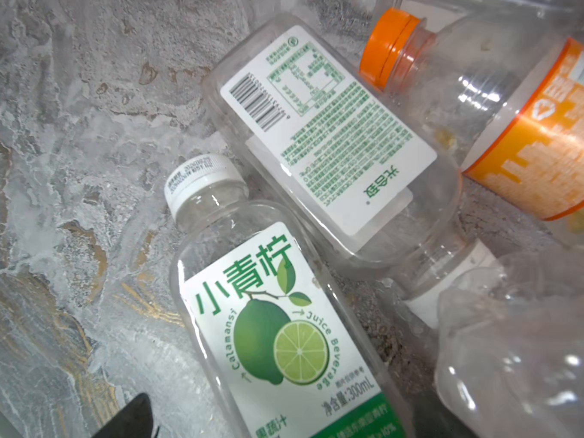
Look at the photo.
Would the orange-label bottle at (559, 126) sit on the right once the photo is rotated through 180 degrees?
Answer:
no
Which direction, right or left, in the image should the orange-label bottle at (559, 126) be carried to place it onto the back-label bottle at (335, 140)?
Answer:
left
